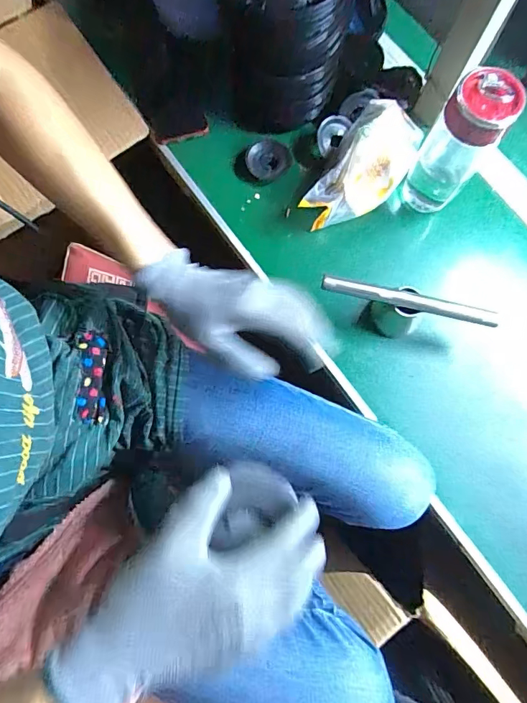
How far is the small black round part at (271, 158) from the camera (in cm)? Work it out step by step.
Edges: (244, 160), (292, 160)
Real size ≈ 6.5 cm
Apparent size = 292 − 244 = 48 px
Focal length ≈ 440 px
Depth = focal length × real size / apparent size = 440 × 6.5 / 48 = 59.6 cm
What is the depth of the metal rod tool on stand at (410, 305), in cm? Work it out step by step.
Edges: (322, 289), (498, 318)
Real size ≈ 20.9 cm
Apparent size = √((498 − 322)² + (318 − 289)²) = 178 px
Depth = focal length × real size / apparent size = 440 × 20.9 / 178 = 51.7 cm
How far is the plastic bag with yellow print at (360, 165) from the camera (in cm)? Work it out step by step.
Edges: (405, 112), (312, 231)
Real size ≈ 19.5 cm
Apparent size = √((405 − 312)² + (231 − 112)²) = 151 px
Depth = focal length × real size / apparent size = 440 × 19.5 / 151 = 56.8 cm
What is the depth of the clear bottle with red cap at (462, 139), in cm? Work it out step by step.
Edges: (510, 71), (408, 206)
Real size ≈ 19.4 cm
Apparent size = √((510 − 408)² + (206 − 71)²) = 169 px
Depth = focal length × real size / apparent size = 440 × 19.4 / 169 = 50.5 cm
